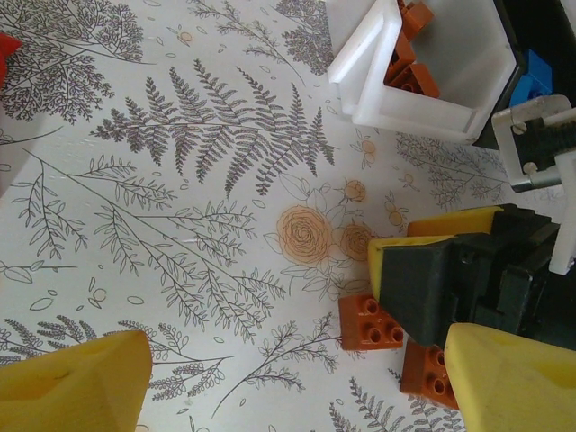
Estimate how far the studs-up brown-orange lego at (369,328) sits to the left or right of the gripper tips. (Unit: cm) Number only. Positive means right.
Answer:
4.3
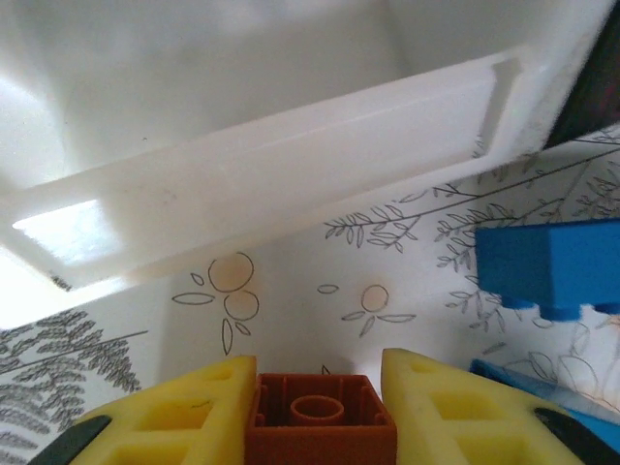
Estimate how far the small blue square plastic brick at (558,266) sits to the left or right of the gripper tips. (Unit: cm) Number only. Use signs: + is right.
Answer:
5.6
